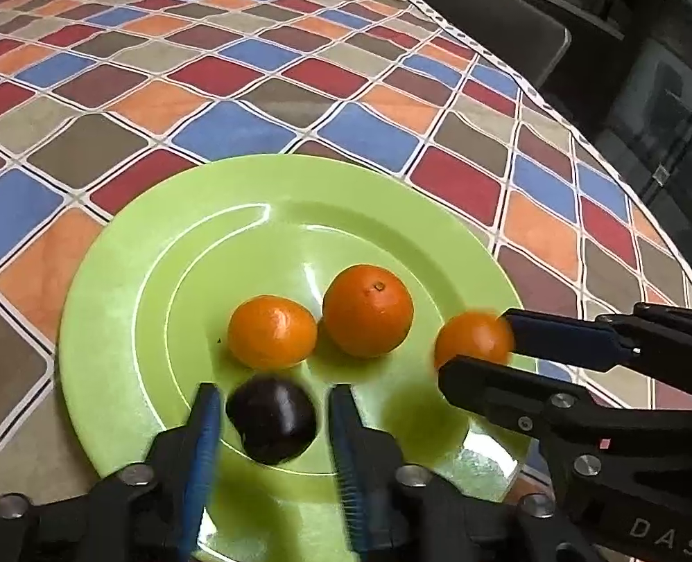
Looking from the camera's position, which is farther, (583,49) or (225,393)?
(583,49)

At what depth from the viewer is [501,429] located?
0.170 metres

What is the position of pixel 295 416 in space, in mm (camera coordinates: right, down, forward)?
(-12, 35, 106)

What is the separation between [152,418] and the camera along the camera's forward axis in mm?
138

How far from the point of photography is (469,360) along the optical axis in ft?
0.445

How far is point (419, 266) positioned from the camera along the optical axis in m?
0.228

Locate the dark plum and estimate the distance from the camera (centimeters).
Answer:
[272, 418], 10.3 centimeters

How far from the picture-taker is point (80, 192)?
0.696 feet

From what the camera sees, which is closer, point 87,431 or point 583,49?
point 87,431

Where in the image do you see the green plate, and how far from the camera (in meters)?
[112,316], 0.155 meters

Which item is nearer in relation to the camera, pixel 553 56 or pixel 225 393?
pixel 225 393

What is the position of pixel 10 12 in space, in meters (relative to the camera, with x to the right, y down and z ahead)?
(-0.494, -0.433, 0.407)

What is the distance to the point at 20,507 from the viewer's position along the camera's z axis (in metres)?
0.053

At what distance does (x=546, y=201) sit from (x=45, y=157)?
0.387 metres

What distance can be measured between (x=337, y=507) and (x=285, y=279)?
0.109m

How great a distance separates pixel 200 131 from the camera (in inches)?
10.75

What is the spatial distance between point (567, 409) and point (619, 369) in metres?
0.186

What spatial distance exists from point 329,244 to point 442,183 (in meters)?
0.122

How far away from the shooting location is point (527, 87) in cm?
52.1
